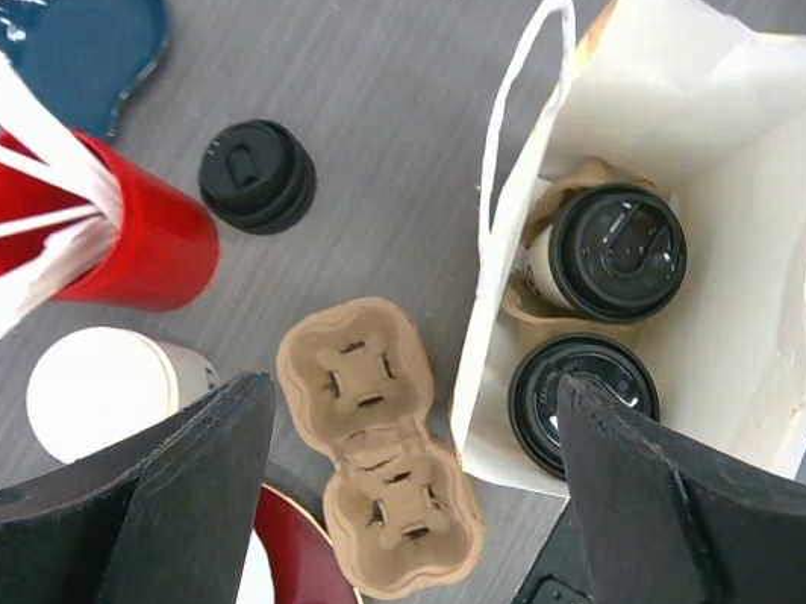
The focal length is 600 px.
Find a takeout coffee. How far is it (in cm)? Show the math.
Pixel: (609, 261)
Edge pixels: (565, 308), (665, 203)
Size in the image = √((665 - 565)² + (308 - 203)²) = 145 px
True size ≈ 8.7 cm
Depth = focal length · true size / size in the image = 600 · 8.7 / 145 = 36.0 cm
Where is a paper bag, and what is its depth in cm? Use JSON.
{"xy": [761, 132], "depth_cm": 30.3}
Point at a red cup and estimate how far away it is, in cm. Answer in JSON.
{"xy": [161, 261], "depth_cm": 40.9}
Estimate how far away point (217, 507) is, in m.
0.108
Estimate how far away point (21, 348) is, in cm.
50.1
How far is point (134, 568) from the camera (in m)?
0.078
